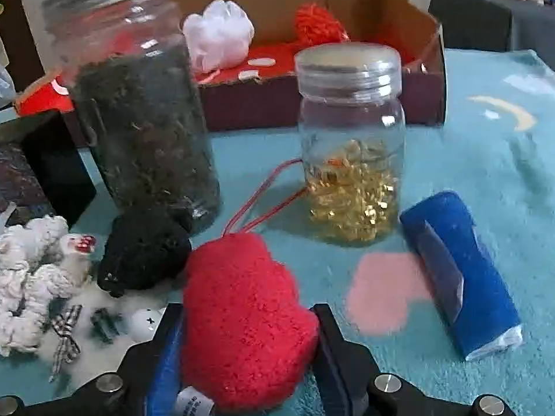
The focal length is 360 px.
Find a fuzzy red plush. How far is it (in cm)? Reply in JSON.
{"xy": [249, 336], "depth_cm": 9.7}
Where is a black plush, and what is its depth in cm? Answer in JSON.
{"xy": [146, 252], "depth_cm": 13.0}
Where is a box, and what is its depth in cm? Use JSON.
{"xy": [27, 162], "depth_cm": 16.6}
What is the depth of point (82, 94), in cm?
12.8
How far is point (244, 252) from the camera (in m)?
0.121
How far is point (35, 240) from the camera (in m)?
0.150
